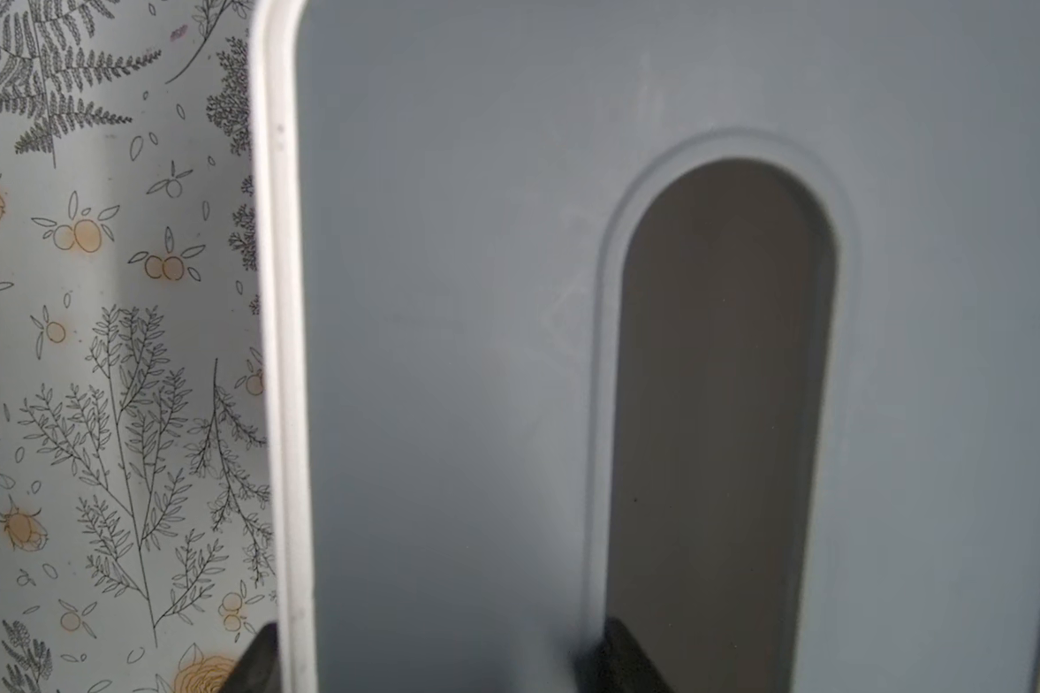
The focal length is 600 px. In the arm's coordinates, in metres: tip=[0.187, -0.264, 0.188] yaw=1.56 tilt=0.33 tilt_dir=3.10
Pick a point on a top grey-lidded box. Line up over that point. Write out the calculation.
Top grey-lidded box: pixel (522, 45)
Where the gripper would land: (433, 646)
Offset right in the picture ≈ 0.011 m
Offset up in the picture ≈ 0.082 m
Picture right, in the arm's axes = (cos(yaw), sin(yaw)) = (cos(1.56), sin(1.56)) = (0.011, 1.000)
Picture up, in the arm's axes = (-sin(yaw), cos(yaw)) = (-1.000, 0.011)
Move = offset right · picture right + offset up · picture up = 0.011 · (0.011, 1.000) + 0.082 · (-1.000, 0.011) = (-0.082, 0.012) m
New position = tip + move = (0.187, -0.264) + (-0.082, 0.012) = (0.105, -0.252) m
Length of the move = √((-0.082)² + 0.012²) = 0.083 m
Already lined up (within 0.02 m)? 0.083 ≥ 0.02, so no
